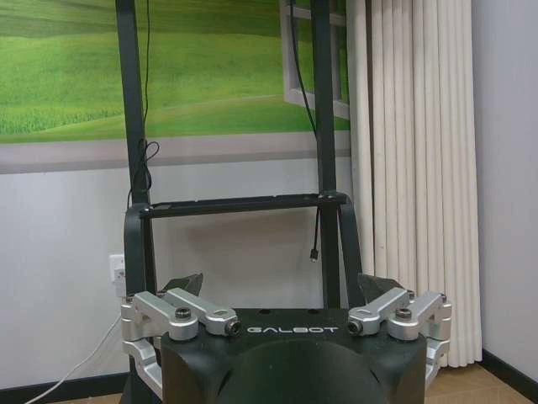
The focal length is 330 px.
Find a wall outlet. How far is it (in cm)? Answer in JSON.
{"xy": [116, 260], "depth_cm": 97.9}
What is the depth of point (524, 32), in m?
0.84
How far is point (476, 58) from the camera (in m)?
0.98
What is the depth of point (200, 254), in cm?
102.1
